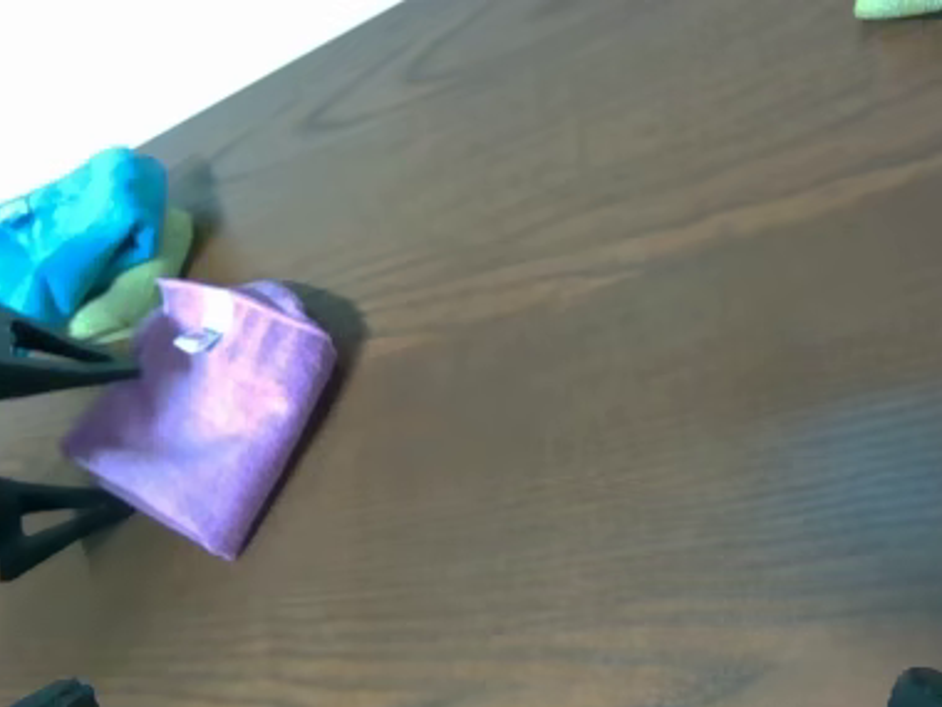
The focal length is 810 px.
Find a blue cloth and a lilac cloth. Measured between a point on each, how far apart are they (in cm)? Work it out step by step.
Blue cloth: pixel (53, 244), depth ≈ 54.8 cm
Lilac cloth: pixel (184, 435), depth ≈ 42.4 cm
Offset across the image ≈ 19.0 cm
Depth offset = 54.8 - 42.4 = 12.4 cm
Total distance = √(offset across the image² + depth offset²) = √(19.0² + 12.4²) = 22.7 cm
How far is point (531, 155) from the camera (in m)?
0.440
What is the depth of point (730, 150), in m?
0.368
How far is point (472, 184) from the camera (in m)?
0.454
